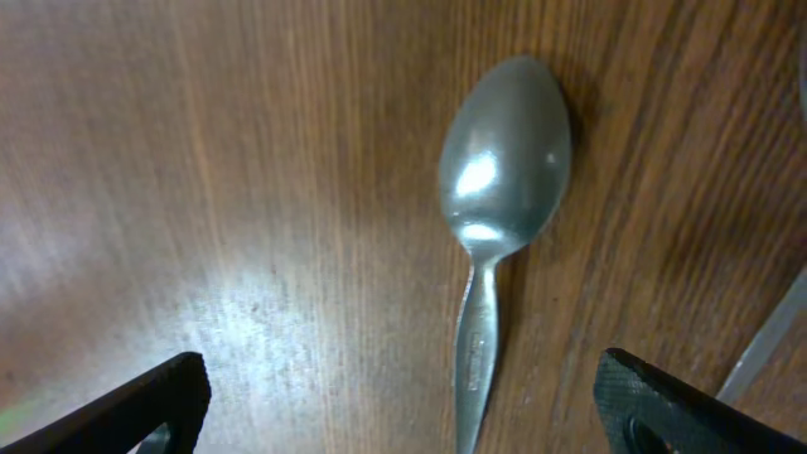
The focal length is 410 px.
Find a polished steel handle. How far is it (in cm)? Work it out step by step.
Position in the image: (477, 332)
Endpoints: (455, 356), (494, 358)
Size in the image = √((494 - 455)² + (358 - 356)²) = 39 px
Physical size ≈ 1.1 cm
Depth = focal length × physical size / size in the image = 410 × 1.1 / 39 = 11.6 cm
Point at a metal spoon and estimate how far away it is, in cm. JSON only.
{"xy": [506, 162], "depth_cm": 8.7}
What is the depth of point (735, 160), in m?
0.092
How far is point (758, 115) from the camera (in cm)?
8.8
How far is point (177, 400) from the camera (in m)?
0.083
